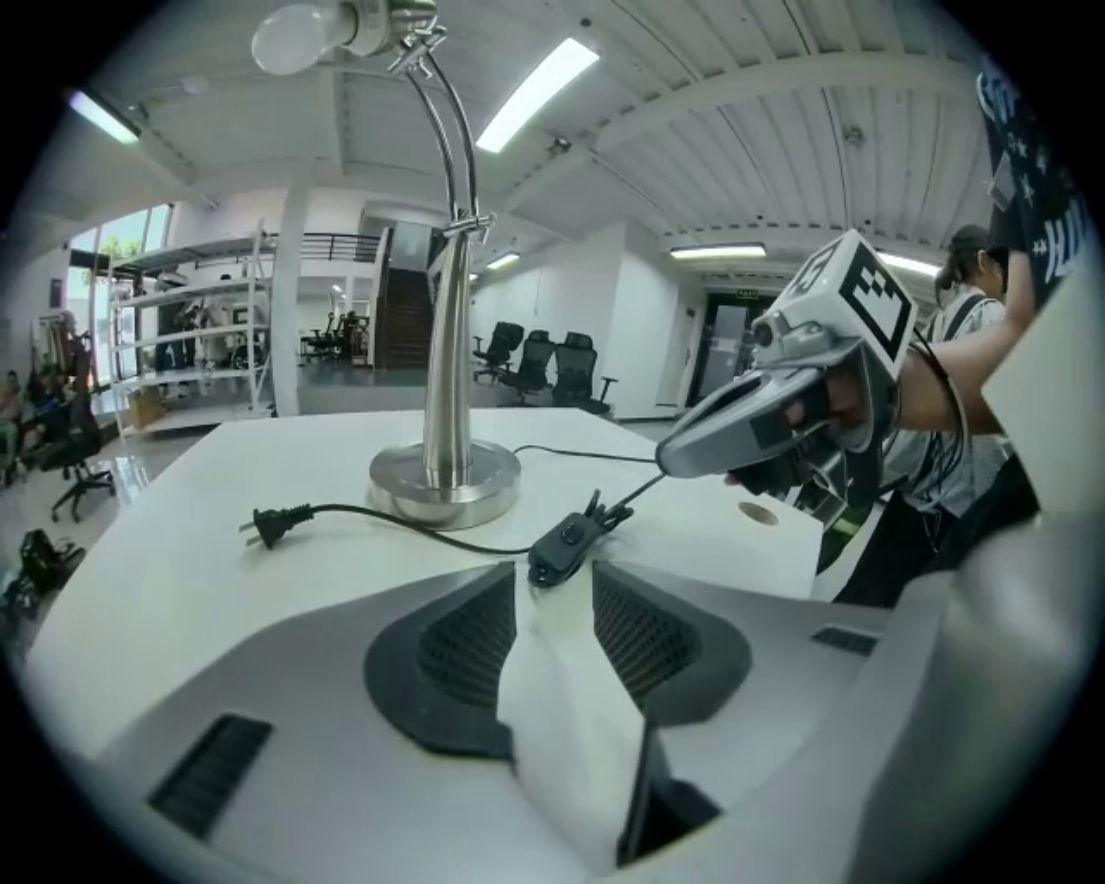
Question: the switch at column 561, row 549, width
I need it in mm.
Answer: 28

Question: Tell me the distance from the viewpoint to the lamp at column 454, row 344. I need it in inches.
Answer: 8.2

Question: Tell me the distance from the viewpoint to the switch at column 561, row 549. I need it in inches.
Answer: 6.0

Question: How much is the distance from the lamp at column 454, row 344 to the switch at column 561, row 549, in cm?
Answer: 18.3

